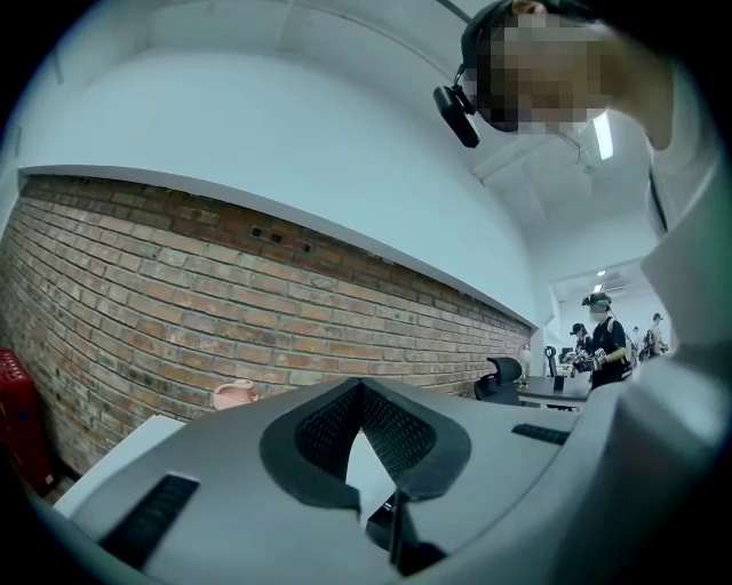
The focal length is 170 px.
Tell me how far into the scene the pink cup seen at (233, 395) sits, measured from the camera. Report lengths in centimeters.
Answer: 28.7
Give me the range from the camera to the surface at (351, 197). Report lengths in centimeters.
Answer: 62.0
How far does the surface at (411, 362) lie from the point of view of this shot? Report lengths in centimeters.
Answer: 78.5
